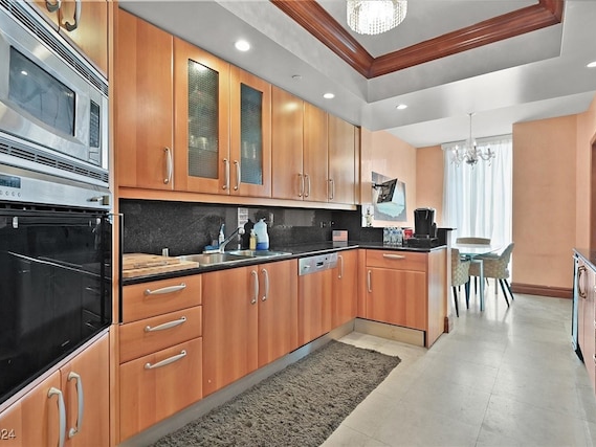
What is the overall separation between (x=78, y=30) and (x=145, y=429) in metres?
1.75

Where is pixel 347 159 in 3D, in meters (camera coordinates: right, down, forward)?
(0.56, -0.72, 3.60)

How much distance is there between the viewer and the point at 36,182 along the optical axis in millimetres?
850

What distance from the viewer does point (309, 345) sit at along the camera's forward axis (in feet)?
9.01

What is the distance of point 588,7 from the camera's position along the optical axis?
184 centimetres

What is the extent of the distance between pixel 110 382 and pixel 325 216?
293 cm

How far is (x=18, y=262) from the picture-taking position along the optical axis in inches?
31.6

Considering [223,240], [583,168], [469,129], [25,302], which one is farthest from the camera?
[469,129]

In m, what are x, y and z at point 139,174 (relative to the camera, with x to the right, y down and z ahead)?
(-0.88, -0.27, 1.73)

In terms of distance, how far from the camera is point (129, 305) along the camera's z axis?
146 centimetres

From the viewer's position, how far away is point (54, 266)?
0.97m

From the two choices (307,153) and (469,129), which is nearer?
(307,153)

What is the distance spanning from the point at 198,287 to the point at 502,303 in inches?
177

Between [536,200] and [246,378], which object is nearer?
[246,378]

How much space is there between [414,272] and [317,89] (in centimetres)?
188

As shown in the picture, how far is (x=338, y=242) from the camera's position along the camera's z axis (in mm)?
3742

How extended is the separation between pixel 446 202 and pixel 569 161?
2118 millimetres

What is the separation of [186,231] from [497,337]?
10.3 feet

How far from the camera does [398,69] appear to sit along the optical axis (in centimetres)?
290

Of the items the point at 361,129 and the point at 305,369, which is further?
the point at 361,129

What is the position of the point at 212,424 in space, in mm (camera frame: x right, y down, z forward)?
(-491, 1149, 1798)

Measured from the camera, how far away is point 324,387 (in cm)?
220

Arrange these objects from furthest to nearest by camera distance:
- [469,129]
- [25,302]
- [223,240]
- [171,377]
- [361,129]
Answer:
[469,129]
[361,129]
[223,240]
[171,377]
[25,302]
